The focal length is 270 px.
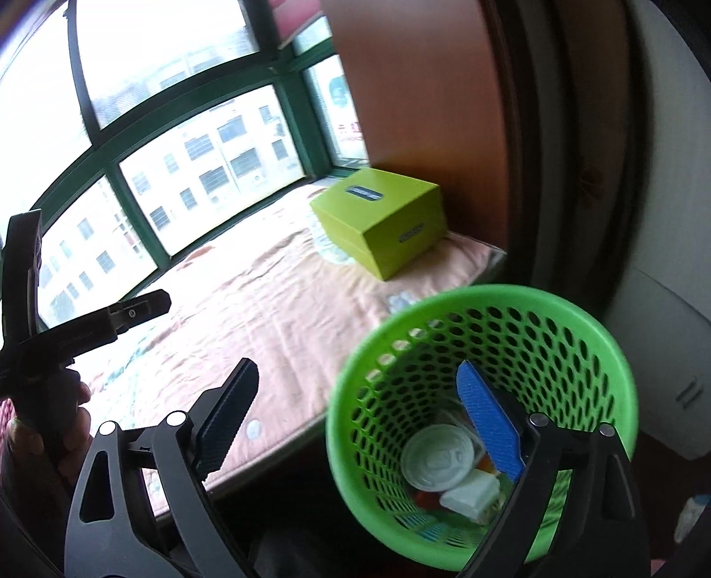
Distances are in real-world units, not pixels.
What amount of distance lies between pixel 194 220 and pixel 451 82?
2.734ft

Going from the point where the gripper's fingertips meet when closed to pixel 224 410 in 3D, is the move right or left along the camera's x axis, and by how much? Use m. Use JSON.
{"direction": "left", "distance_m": 0.046}

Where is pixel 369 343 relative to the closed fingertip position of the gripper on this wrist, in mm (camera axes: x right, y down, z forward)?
(10, 19, 142)

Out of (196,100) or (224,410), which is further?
(196,100)

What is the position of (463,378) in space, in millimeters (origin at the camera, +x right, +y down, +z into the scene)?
(44, 38, 105)

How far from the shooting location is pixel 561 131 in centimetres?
34.8

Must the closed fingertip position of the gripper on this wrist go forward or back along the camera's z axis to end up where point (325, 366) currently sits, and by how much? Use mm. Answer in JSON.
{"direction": "forward", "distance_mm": 178}

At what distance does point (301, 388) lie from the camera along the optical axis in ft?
0.958

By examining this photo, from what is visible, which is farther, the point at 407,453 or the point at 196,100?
the point at 196,100

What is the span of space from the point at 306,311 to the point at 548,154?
0.463m

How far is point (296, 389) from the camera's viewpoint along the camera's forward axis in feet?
0.962

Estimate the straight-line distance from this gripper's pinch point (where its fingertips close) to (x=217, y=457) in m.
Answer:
0.079

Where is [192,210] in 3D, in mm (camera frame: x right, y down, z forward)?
(-542, -251, 752)

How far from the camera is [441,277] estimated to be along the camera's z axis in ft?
1.183

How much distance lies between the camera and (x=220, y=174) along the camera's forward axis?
0.763 m

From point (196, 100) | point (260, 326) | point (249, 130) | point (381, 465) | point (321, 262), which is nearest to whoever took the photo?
point (381, 465)

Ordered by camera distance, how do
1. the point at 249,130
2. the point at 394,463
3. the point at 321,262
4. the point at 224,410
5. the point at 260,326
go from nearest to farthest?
1. the point at 224,410
2. the point at 394,463
3. the point at 260,326
4. the point at 321,262
5. the point at 249,130

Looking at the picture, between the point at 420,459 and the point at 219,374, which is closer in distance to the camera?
the point at 420,459

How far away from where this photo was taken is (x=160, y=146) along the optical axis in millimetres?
593

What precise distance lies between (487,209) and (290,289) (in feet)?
1.093

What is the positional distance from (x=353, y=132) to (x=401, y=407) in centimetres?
107.1

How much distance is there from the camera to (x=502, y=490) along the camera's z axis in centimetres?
24.6

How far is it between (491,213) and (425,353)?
0.714 feet

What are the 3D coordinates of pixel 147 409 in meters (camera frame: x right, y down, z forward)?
(-0.350, 0.202, 0.320)

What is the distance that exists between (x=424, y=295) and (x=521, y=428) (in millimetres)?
290

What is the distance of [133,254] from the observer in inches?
26.51

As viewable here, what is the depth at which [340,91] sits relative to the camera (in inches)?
35.43
